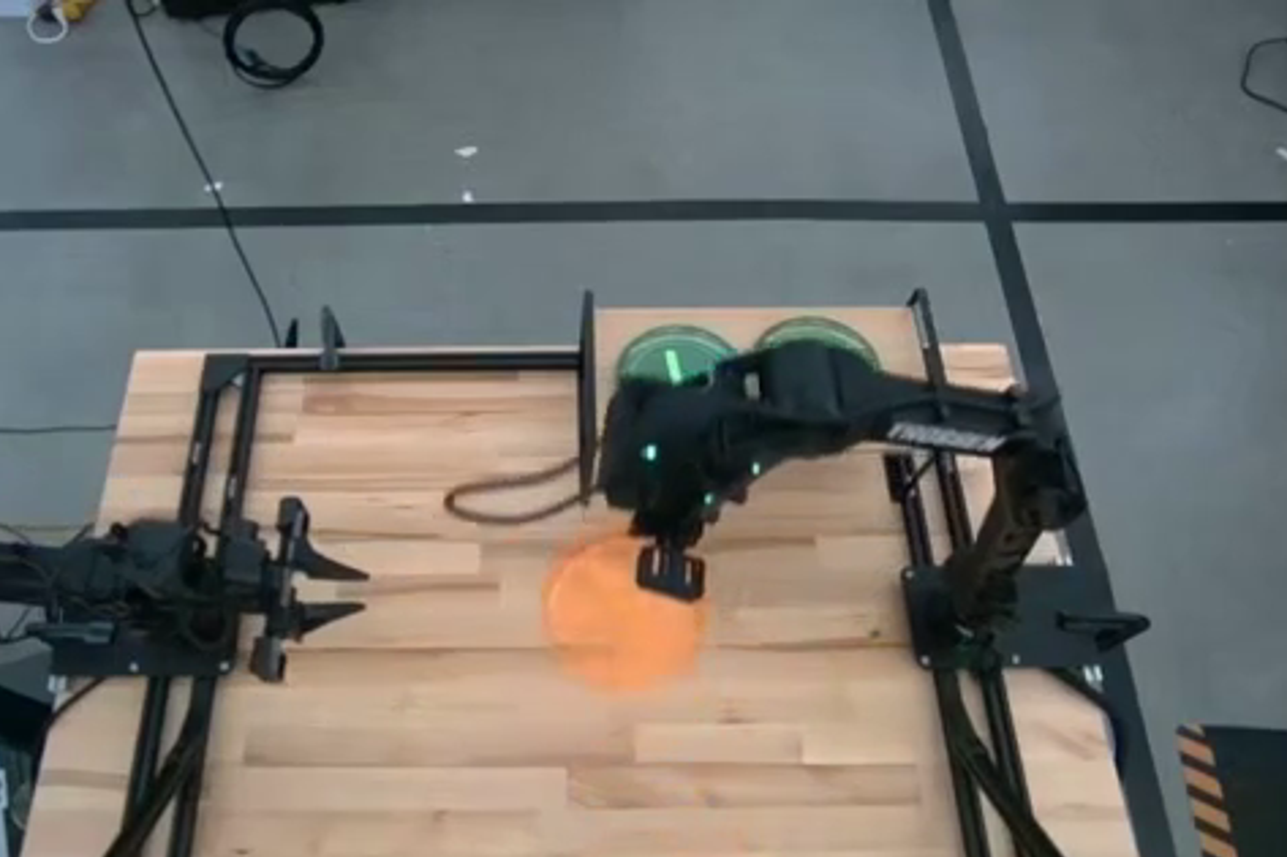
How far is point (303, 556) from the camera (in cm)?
86.0
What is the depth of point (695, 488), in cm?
67.6
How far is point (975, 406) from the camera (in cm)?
61.6
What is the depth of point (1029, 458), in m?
0.62
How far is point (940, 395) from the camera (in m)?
0.61
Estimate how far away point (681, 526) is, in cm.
71.3
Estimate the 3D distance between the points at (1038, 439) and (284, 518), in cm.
67.1
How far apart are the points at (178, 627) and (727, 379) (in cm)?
64.6
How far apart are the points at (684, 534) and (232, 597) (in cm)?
43.4
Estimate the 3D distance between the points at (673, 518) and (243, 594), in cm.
41.2
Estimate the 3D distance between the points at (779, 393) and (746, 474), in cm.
8.3
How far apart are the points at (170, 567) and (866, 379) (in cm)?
61.3
